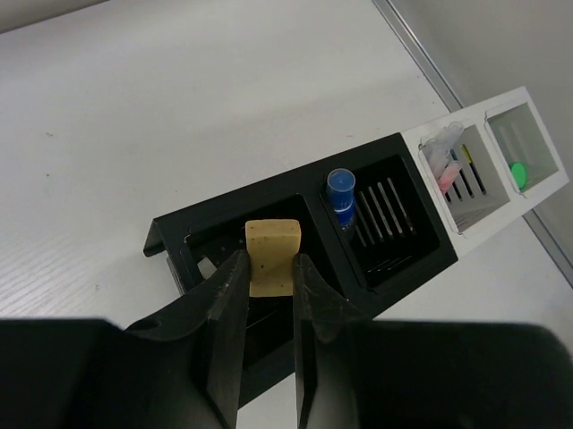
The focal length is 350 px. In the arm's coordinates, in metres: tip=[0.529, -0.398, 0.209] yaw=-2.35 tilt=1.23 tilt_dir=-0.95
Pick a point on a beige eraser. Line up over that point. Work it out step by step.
Beige eraser: pixel (273, 256)
Where the gripper would land: (270, 259)
Error right in the picture ≈ -0.003 m
Error up in the picture ≈ 0.000 m
Picture right, in the arm's axes = (cos(yaw), sin(yaw)) = (cos(-2.35), sin(-2.35)) = (-0.703, -0.711)
Picture up, in the arm's axes = (-sin(yaw), cos(yaw)) = (0.711, -0.703)
Move = error right · picture right + error up · picture up = -0.003 · (-0.703, -0.711) + 0.000 · (0.711, -0.703) = (0.002, 0.002) m
Target = tip + move = (0.529, -0.398) + (0.002, 0.002) = (0.531, -0.396) m
Distance to move = √(0.002² + 0.002²) = 0.003 m
Lined up to begin with (within 0.02 m)? 0.003 < 0.02, so yes
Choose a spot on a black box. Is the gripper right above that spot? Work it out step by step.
Black box: pixel (225, 215)
Where the gripper would land: (270, 259)
Error right in the picture ≈ -0.010 m
Error up in the picture ≈ 0.031 m
Picture right, in the arm's axes = (cos(yaw), sin(yaw)) = (cos(-2.35), sin(-2.35)) = (-0.703, -0.711)
Picture up, in the arm's axes = (-sin(yaw), cos(yaw)) = (0.711, -0.703)
Move = error right · picture right + error up · picture up = -0.010 · (-0.703, -0.711) + 0.031 · (0.711, -0.703) = (0.029, -0.015) m
Target = tip + move = (0.529, -0.398) + (0.029, -0.015) = (0.558, -0.413) m
Distance to move = √(0.029² + (-0.015)²) = 0.033 m
Lined up (within 0.02 m)? 0.033 ≥ 0.02, so no
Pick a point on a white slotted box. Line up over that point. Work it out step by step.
White slotted box: pixel (501, 201)
Where the gripper would land: (270, 259)
Error right in the picture ≈ 0.232 m
Error up in the picture ≈ 0.077 m
Picture right, in the arm's axes = (cos(yaw), sin(yaw)) = (cos(-2.35), sin(-2.35)) = (-0.703, -0.711)
Picture up, in the arm's axes = (-sin(yaw), cos(yaw)) = (0.711, -0.703)
Move = error right · picture right + error up · picture up = 0.232 · (-0.703, -0.711) + 0.077 · (0.711, -0.703) = (-0.108, -0.219) m
Target = tip + move = (0.529, -0.398) + (-0.108, -0.219) = (0.421, -0.617) m
Distance to move = √((-0.108)² + (-0.219)²) = 0.244 m
Lined up to begin with (within 0.02 m)? 0.244 ≥ 0.02, so no
